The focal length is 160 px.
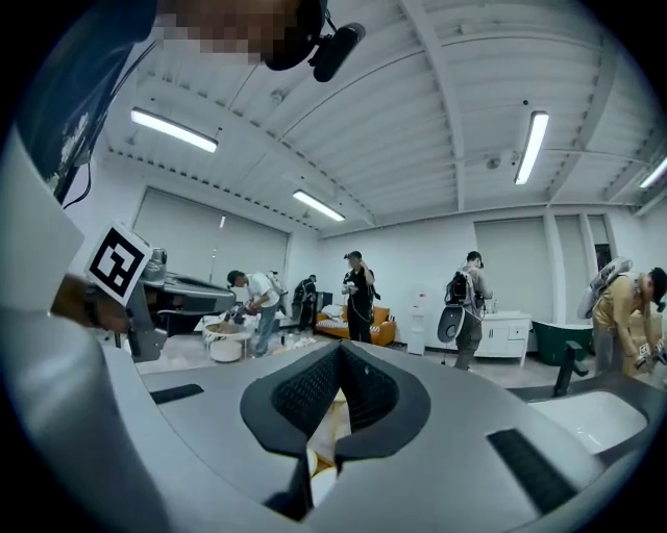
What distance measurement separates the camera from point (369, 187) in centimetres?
259.5

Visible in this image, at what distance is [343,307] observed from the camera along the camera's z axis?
388.1 centimetres

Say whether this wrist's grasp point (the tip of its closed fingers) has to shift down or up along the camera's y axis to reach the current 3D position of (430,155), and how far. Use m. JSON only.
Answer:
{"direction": "up", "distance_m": 1.541}

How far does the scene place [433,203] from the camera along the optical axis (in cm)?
279.6

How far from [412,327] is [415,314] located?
0.237 meters

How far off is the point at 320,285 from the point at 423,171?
3.775 metres

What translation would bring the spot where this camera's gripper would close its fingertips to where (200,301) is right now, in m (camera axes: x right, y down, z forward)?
(-0.164, -0.011, 0.046)

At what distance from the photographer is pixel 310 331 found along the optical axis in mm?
3719

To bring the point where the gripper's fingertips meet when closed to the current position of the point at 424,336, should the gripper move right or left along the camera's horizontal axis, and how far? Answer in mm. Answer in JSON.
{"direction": "right", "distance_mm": 1511}

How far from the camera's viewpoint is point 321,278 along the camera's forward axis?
4.637m

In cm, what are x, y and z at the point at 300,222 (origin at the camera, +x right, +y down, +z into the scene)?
(-115.7, -128.1, 434.2)

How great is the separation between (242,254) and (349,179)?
2.870 m

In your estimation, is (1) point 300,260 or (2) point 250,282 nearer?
(2) point 250,282

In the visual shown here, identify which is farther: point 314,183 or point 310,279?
point 310,279

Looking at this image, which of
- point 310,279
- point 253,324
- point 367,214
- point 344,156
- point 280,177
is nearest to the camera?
point 344,156

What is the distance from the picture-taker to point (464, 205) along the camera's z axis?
8.078 ft

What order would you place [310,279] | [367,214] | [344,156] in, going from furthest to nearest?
[310,279] → [367,214] → [344,156]

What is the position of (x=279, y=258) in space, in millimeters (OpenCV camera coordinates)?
(-1663, -225, 4113)

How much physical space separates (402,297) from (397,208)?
190.0cm

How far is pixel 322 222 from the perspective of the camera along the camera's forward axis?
168.05 inches

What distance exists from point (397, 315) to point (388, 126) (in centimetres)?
321.4

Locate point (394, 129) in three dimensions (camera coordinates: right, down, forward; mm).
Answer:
(604, -1564, 1406)

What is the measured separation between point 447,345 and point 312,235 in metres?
4.393

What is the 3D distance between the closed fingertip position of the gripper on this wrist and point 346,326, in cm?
337.0

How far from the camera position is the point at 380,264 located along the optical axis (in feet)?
11.766

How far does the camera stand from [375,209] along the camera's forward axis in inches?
131.37

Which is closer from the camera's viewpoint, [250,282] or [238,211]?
[250,282]
